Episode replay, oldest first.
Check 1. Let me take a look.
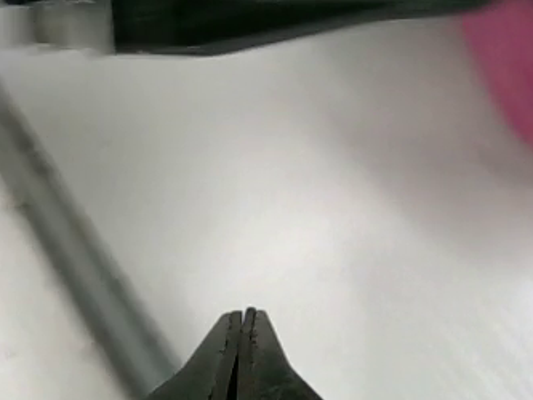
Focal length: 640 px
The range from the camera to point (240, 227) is 25.4 cm.
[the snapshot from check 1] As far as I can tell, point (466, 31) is 24.7 cm from the camera.
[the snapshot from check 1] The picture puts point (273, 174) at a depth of 25.6 cm.
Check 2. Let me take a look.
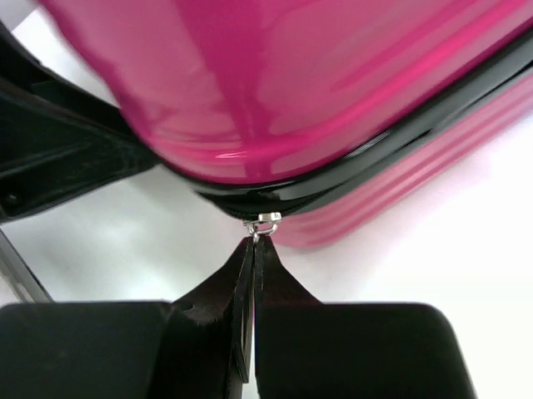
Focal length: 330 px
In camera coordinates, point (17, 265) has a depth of 32.4 cm.
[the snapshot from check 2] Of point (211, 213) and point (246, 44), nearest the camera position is point (246, 44).
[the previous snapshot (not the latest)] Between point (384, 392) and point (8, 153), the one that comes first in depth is point (384, 392).
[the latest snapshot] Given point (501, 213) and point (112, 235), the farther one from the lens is point (112, 235).
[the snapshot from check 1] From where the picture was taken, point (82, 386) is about 25.0 cm away.
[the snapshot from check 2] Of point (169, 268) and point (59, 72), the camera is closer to point (169, 268).
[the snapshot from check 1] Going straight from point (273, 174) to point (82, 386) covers 11.5 cm.
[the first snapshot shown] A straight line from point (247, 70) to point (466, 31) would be 8.9 cm long.
